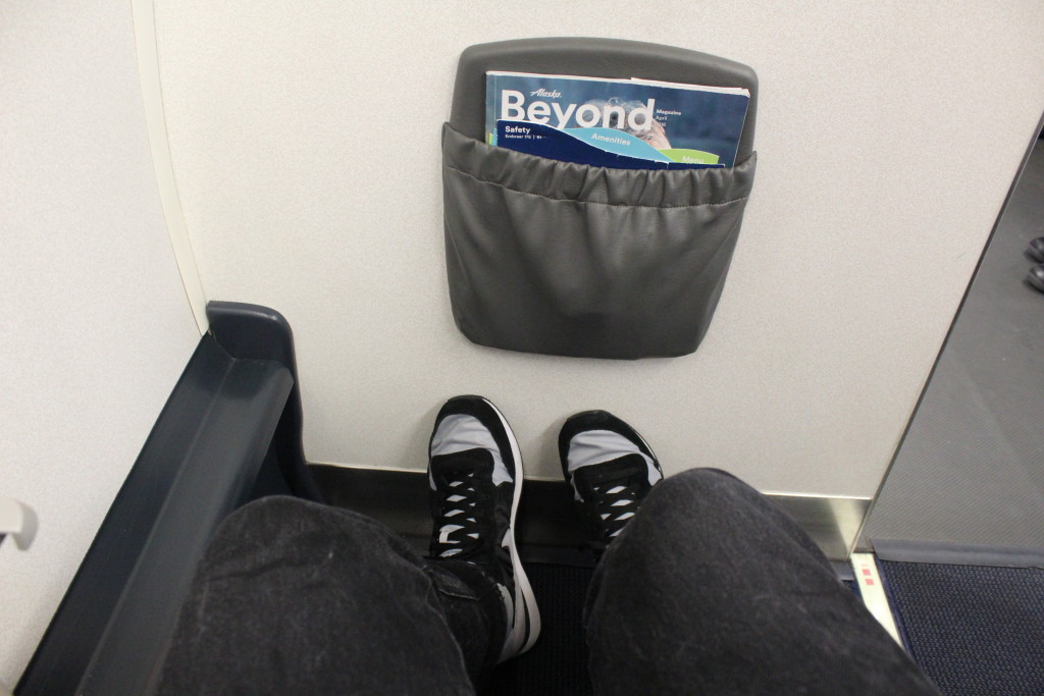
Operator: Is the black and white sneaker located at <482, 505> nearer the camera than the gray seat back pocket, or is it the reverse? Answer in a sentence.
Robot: For the black and white sneaker located at <482, 505> versus the gray seat back pocket, closer to the camera is the gray seat back pocket.
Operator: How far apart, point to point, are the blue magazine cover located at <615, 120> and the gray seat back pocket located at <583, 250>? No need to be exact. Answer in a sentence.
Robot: The straight-line distance between the blue magazine cover located at <615, 120> and the gray seat back pocket located at <583, 250> is 11 cm.
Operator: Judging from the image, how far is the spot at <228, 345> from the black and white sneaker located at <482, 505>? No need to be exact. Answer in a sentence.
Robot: distance from the spot at <228, 345> to the black and white sneaker located at <482, 505> is roughly 30 cm
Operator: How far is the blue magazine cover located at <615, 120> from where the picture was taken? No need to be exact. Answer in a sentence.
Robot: Along the camera's viewing axis, the blue magazine cover located at <615, 120> is 60 cm out.
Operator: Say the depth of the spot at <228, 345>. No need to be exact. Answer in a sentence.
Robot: The spot at <228, 345> appears at a camera distance of 79 cm.
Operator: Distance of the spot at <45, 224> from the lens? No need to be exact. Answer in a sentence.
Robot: In this image, the depth of the spot at <45, 224> is roughly 55 cm.
